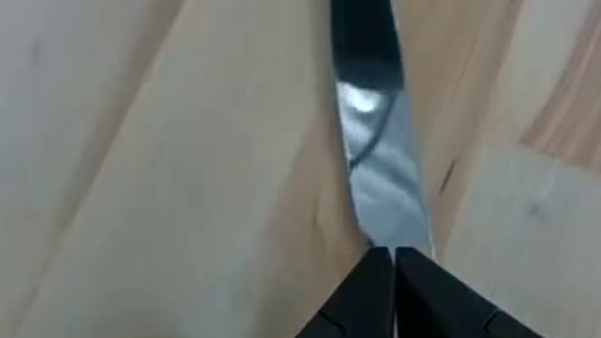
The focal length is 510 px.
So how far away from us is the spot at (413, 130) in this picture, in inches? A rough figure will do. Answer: About 5 in.
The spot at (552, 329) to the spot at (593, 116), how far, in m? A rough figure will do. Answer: roughly 0.06 m
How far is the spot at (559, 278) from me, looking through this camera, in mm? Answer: Approximately 122 mm.
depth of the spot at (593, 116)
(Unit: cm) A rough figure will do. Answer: Close to 13 cm.
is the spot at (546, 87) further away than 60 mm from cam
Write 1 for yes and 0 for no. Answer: 1
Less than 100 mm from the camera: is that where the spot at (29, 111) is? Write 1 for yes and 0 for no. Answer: 0
